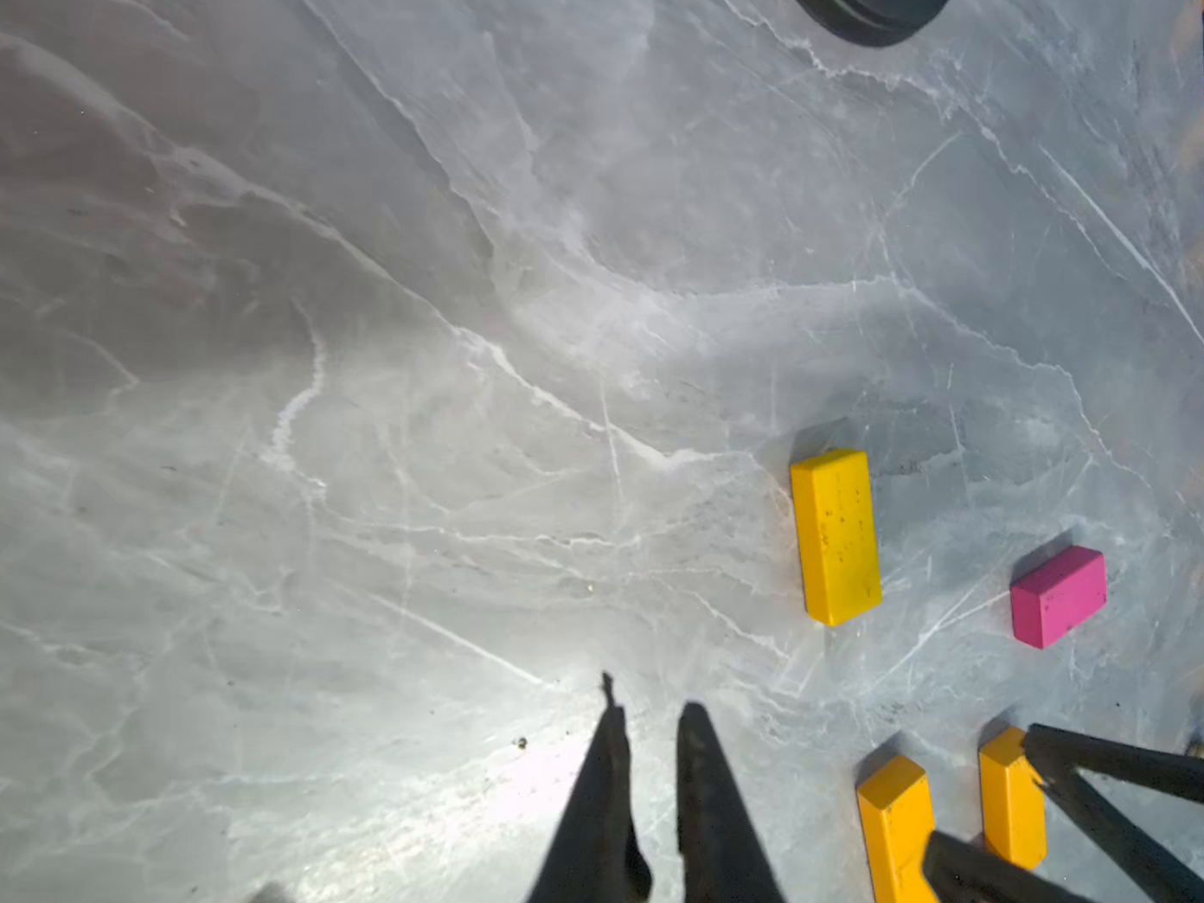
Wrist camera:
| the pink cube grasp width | 0.036 m. |
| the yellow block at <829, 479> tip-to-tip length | 0.064 m. |
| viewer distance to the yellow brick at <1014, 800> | 0.290 m. |
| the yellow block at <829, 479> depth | 0.223 m. |
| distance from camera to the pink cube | 0.300 m. |
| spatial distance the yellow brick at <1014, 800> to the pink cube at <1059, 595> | 0.098 m. |
